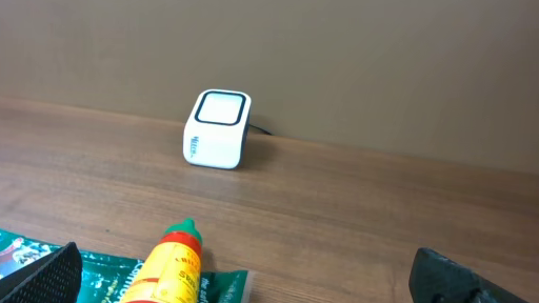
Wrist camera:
In this image, how far are the gripper's fingertips from the scanner?

417 mm

